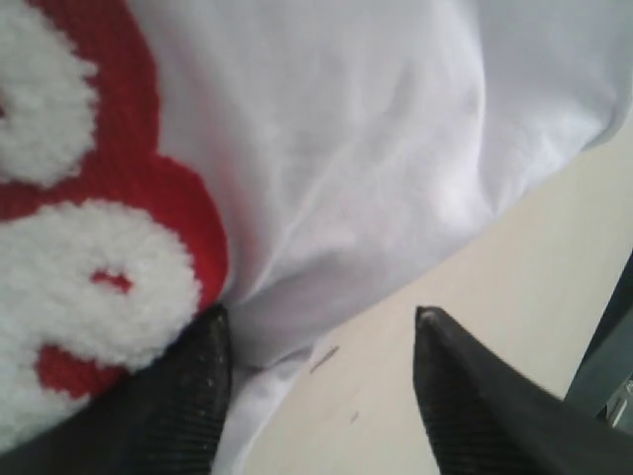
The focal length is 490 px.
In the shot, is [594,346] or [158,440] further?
[594,346]

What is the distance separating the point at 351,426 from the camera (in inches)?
7.15

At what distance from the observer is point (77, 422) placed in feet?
0.24

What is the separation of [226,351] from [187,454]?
3.0 cm

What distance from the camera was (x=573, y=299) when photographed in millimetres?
321

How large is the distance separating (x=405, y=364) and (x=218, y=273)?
124mm

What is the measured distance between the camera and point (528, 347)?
0.926 ft

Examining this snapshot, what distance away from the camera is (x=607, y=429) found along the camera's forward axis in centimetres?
6.8

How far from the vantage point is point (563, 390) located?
0.34m

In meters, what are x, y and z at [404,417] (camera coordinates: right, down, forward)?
(0.037, 0.084, 0.205)

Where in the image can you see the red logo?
[90, 198]

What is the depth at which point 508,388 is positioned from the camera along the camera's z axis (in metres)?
0.08

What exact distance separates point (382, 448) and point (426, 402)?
104 mm

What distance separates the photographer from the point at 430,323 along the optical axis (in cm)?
10.5

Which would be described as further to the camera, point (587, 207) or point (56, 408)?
point (587, 207)

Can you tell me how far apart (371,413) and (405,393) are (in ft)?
0.07

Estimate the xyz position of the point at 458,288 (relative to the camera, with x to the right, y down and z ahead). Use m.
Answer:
(0.065, 0.033, 0.220)

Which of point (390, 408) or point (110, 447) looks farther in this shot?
point (390, 408)
